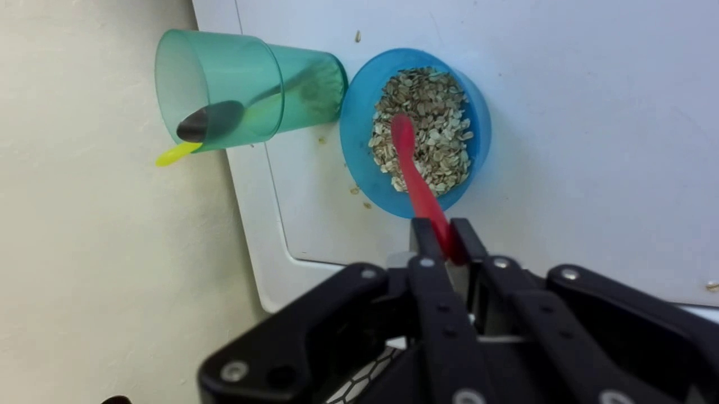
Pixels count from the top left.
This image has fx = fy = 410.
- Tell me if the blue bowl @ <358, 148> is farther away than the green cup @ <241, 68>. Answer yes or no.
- Yes
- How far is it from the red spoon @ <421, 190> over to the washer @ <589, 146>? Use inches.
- Taking depth into account, the red spoon @ <421, 190> and the washer @ <589, 146> are 5.6 inches apart.
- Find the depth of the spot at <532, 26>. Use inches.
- Looking through the camera, the spot at <532, 26> is about 10.4 inches away.
